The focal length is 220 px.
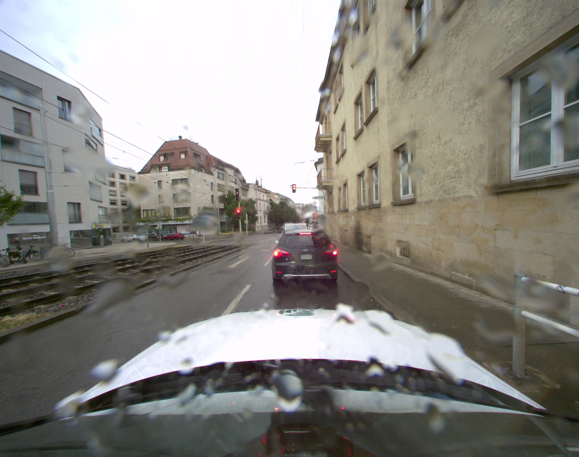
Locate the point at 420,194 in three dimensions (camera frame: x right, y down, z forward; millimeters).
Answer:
(3479, -881, 5951)

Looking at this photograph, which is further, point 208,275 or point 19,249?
point 19,249

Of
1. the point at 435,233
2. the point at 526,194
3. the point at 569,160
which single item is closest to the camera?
the point at 569,160

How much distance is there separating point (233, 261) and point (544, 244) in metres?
9.53

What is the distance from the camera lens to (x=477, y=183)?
409 cm

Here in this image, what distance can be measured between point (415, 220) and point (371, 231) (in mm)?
3674

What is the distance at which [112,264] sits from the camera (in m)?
12.0

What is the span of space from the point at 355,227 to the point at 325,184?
7345mm

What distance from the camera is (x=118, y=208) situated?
222 feet

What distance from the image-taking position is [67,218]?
24.0 meters

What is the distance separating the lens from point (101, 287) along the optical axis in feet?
21.6

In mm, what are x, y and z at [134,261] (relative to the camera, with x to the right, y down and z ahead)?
(-8841, 1902, 12041)

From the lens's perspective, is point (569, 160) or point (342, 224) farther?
point (342, 224)

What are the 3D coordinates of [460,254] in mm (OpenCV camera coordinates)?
(3529, 566, 4569)

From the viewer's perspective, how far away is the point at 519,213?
3.35m

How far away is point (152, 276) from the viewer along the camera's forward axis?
717 centimetres

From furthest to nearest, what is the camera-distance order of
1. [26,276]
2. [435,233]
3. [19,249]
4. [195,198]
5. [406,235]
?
[195,198] → [19,249] → [26,276] → [406,235] → [435,233]

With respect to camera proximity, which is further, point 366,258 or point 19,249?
point 19,249

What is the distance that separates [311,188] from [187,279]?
779 inches

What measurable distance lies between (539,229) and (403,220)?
3846mm

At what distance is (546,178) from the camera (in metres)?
2.88

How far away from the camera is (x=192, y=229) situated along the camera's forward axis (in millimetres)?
48841

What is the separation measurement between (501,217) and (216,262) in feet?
32.4
